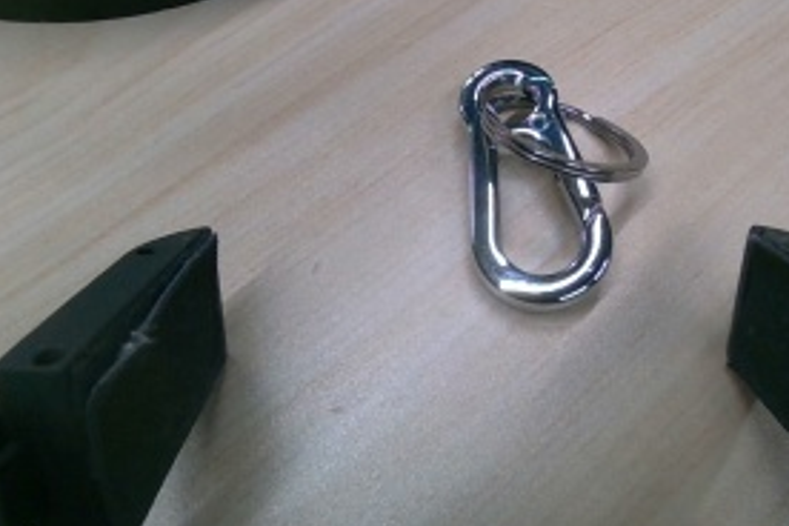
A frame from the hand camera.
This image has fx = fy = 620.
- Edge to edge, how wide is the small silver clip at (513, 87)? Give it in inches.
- Around 1.2 inches across.
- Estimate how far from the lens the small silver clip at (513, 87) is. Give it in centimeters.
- The small silver clip at (513, 87) sits about 12.3 centimeters away.
